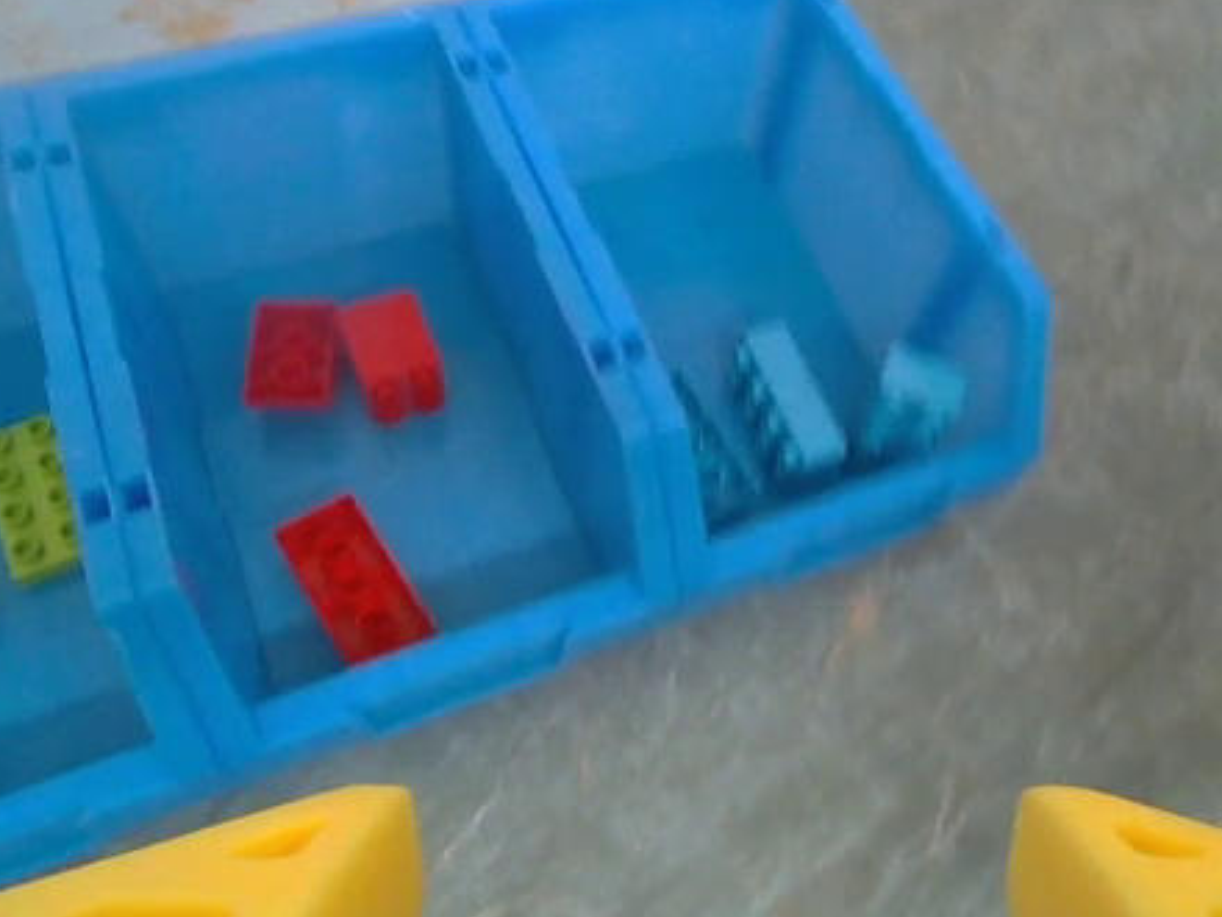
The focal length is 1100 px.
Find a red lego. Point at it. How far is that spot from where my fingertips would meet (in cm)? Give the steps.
Where the fingertips would meet: pixel (711, 835), depth ≈ 9.4 cm
Red lego: pixel (373, 615), depth ≈ 38.9 cm
Ahead = object depth - fingertip depth = 38.9 - 9.4 = 29.5 cm
Right of the fingertips ≈ -11.7 cm
Down from the fingertips ≈ 3.1 cm
Total distance = √(ahead² + right² + down²) = √(29.5² + (-11.7)² + 3.1²) = 31.9 cm
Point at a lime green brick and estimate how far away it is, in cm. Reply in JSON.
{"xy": [23, 468], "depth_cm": 40.9}
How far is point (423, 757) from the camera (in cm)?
39.0
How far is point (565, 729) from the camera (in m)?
0.40
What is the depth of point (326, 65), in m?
0.41
